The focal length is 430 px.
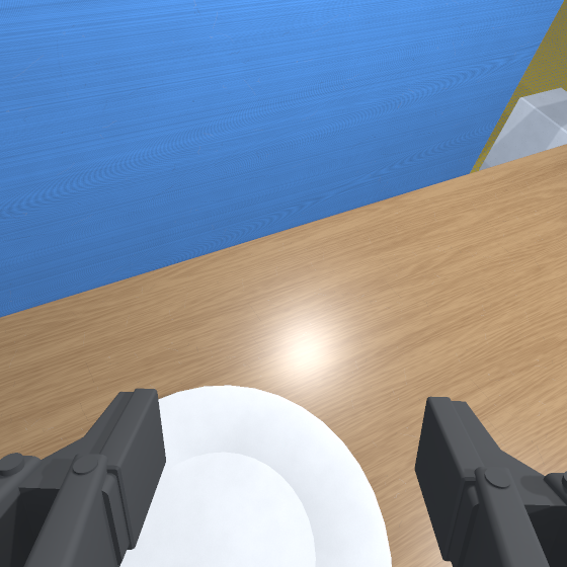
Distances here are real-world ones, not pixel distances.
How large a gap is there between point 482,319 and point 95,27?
20.99 inches

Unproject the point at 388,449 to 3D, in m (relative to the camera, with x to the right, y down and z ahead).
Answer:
(0.093, 0.147, 0.381)

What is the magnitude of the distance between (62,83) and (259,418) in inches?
17.46

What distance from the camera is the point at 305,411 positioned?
0.379m

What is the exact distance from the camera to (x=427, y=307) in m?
0.474

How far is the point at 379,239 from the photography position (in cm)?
52.8

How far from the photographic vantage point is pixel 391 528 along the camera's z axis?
1.133ft

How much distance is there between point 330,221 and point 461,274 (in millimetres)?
168

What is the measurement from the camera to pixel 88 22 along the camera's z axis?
46.8 cm

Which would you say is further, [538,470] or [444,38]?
[444,38]

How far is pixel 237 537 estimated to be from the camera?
330 millimetres

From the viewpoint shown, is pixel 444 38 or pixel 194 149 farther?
pixel 444 38

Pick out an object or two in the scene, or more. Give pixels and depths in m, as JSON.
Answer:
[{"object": "plate", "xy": [256, 488], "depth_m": 0.351}]

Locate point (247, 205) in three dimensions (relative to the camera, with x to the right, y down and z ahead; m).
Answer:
(-0.067, -0.147, 0.804)

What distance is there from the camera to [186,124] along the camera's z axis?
2.023ft

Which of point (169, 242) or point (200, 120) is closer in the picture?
point (200, 120)

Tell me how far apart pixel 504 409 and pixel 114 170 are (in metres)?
0.577

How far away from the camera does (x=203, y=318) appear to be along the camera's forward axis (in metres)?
0.444
